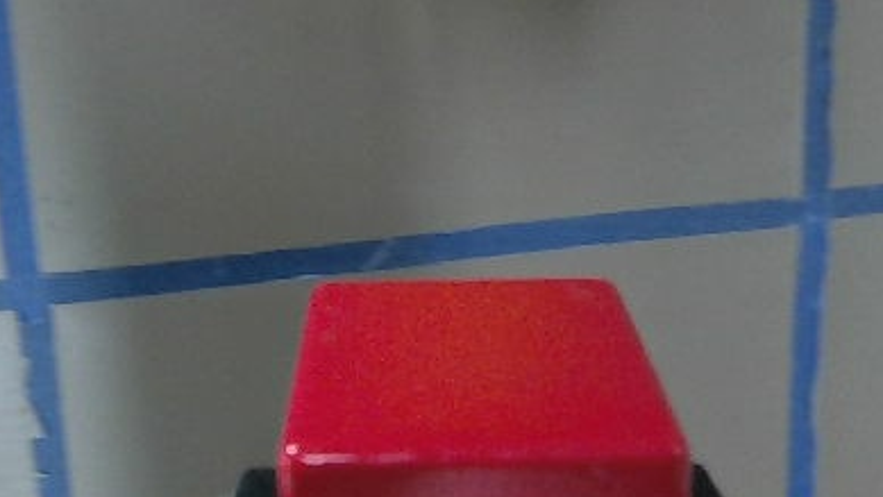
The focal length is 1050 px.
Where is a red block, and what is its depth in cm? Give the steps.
Location: (484, 455)
Endpoints: (280, 483), (686, 483)
Span in pixels = 686 - 280 = 406 px
Actual span ≈ 5.4 cm
Depth = focal length * actual span / span in pixels = 1050 * 5.4 / 406 = 14.0 cm
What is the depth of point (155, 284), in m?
0.313
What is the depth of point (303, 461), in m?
0.140
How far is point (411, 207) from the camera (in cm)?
31.9
